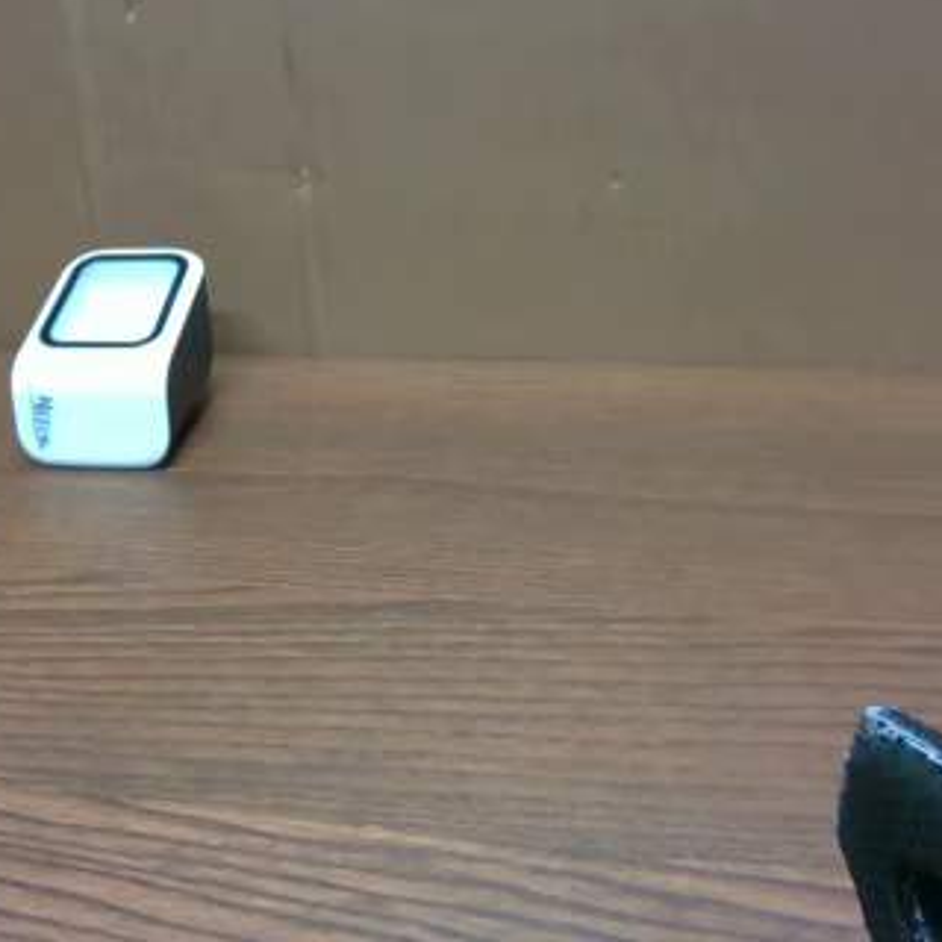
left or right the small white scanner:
Left
